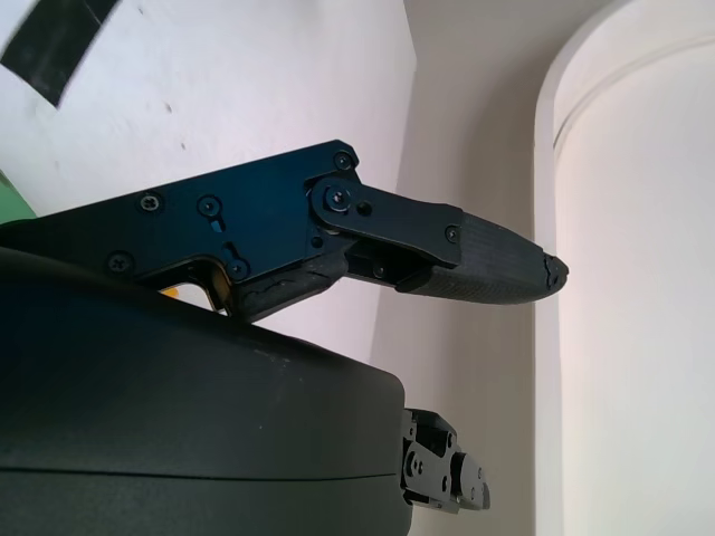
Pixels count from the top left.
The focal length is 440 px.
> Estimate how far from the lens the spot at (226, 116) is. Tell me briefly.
About 0.354 m.
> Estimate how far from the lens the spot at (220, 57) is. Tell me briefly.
About 0.344 m.
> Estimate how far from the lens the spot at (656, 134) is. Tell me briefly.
About 1.037 m.
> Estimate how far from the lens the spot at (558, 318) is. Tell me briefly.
About 0.723 m.
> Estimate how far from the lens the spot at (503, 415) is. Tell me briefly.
About 0.718 m.
